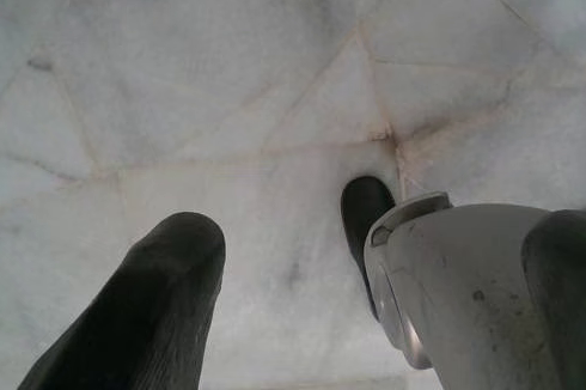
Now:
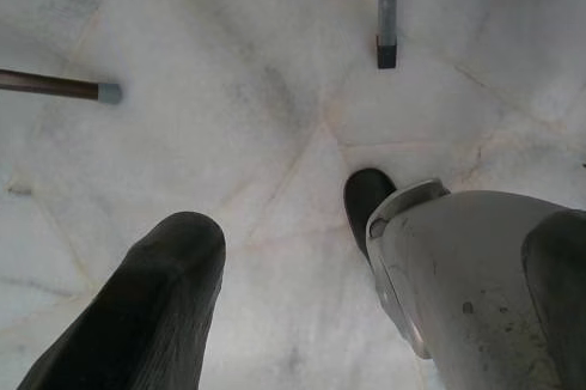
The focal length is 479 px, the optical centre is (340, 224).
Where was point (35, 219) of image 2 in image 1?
[51, 96]
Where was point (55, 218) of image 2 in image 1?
[72, 98]
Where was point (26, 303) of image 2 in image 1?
[29, 183]
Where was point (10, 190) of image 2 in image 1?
[29, 63]
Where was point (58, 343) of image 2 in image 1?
on the gripper
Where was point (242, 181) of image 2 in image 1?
[267, 83]
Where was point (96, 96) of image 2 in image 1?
out of view
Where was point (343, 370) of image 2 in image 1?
[342, 293]
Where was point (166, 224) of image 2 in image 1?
on the gripper
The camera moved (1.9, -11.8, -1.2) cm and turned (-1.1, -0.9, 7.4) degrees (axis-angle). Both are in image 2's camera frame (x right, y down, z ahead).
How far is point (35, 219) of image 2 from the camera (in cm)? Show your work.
Same point in image 1: (51, 96)
Lens distortion: too large to triangulate
Estimated depth ≈ 60.9 cm
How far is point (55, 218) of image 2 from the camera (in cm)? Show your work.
Same point in image 1: (72, 98)
Lens distortion: small
Corrected for the turn = (72, 98) rotated by (1.1, 0.9, -7.4) degrees = (66, 124)
Disparity in y = 124 - 218 = -94 px
Pixels from centre = 124 - 224 = -100 px
Depth = (focal length · move down - pixels from centre · move ahead) / disparity = (479 · (-11.8) - (-100) · (-1.2)) / (-94) = (-5652.2 - 120) / (-94) = -5772.2 / (-94) = 61.4 cm
